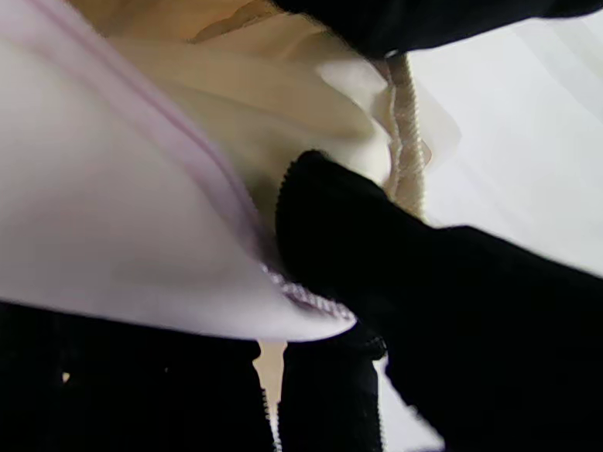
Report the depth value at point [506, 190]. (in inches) About 19.9 inches.
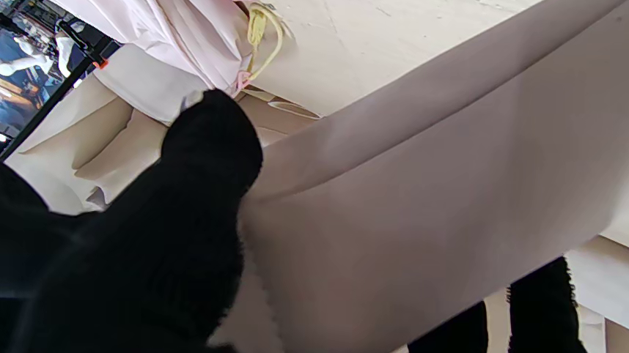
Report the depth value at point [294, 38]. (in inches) About 18.0 inches.
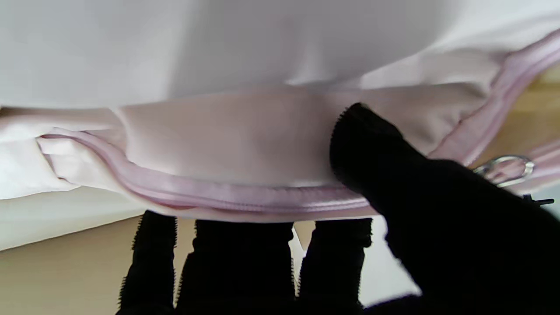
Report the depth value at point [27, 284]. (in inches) About 9.5 inches.
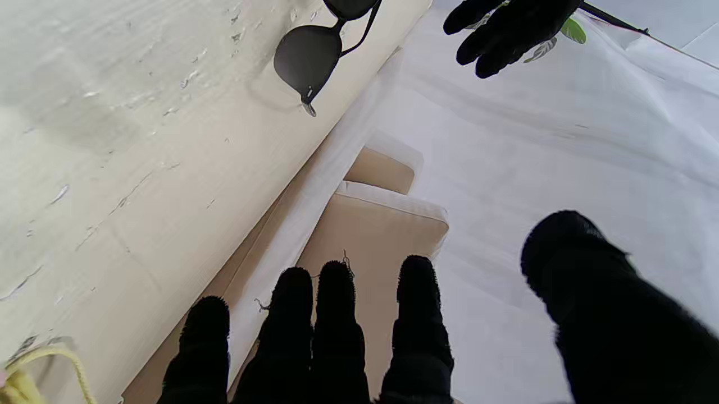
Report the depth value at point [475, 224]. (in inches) About 23.0 inches.
